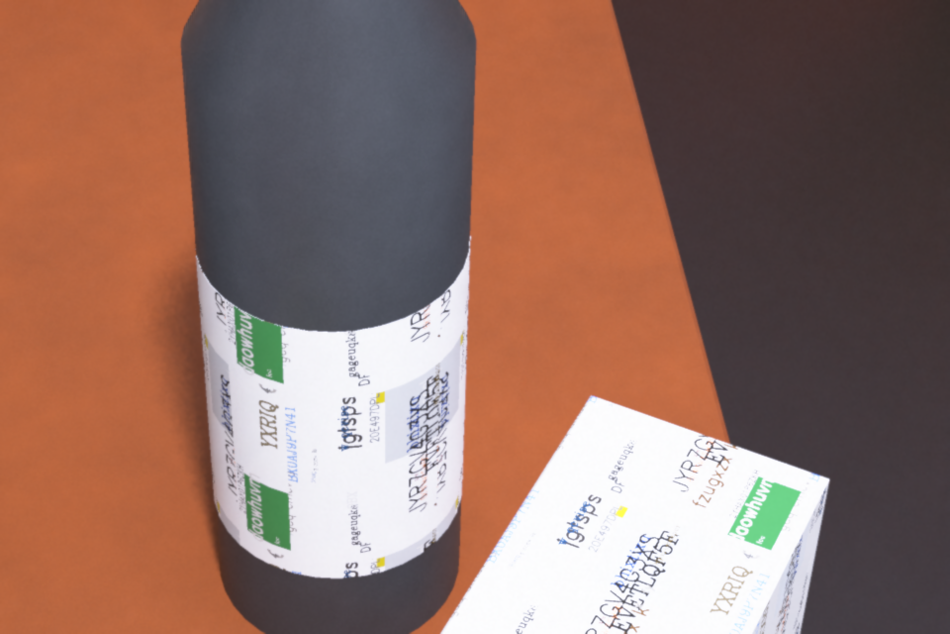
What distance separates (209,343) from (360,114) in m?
0.12

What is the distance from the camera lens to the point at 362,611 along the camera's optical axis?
79.8cm

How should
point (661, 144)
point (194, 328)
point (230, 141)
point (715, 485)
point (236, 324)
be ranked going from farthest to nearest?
point (661, 144)
point (194, 328)
point (236, 324)
point (230, 141)
point (715, 485)

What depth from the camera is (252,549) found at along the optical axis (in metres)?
0.79

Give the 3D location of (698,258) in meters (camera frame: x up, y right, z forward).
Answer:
(0.049, 0.186, 1.917)

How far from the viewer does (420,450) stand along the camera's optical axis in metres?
0.76

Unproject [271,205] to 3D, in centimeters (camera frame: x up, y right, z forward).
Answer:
(3.3, -6.0, 67.5)

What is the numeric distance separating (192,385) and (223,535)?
11.4cm

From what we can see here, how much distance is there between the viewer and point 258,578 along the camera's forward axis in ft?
2.62

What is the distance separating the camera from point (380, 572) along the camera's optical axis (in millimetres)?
787

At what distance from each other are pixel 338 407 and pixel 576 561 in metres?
0.19

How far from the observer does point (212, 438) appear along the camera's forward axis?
780mm

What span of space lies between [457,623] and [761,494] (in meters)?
0.09

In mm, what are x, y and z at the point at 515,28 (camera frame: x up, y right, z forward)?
(136, 19, 1087)

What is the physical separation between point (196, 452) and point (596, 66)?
0.30 metres

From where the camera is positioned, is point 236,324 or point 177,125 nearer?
point 236,324

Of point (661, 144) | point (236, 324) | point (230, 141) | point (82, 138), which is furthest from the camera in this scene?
point (661, 144)

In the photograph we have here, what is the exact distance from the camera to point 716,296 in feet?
6.18

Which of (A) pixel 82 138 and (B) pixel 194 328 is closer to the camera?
(B) pixel 194 328

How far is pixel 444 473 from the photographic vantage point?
2.557 feet

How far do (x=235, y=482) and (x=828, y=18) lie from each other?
1.50m

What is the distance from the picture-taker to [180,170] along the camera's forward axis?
1.00m

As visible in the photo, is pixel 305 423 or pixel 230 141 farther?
pixel 305 423
